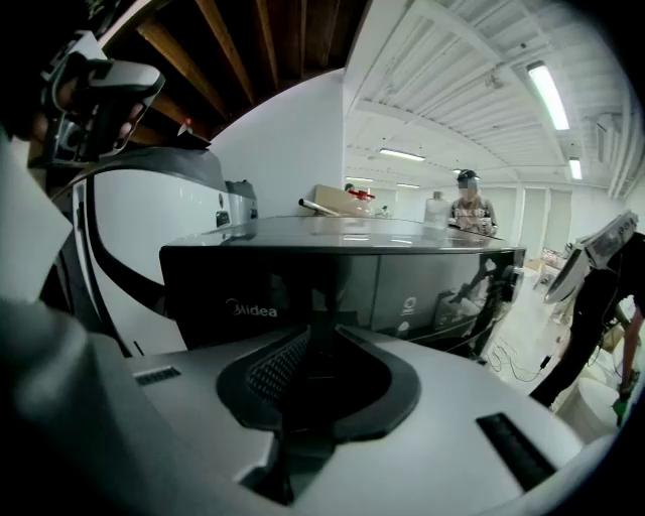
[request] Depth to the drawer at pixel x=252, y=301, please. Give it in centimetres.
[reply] 11.2
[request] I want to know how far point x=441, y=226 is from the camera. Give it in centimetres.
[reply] 32.0
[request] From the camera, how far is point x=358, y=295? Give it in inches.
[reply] 4.5
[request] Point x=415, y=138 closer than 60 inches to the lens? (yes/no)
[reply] no
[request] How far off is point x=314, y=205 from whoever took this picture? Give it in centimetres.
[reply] 81.9
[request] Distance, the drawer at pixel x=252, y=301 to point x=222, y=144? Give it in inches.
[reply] 70.6
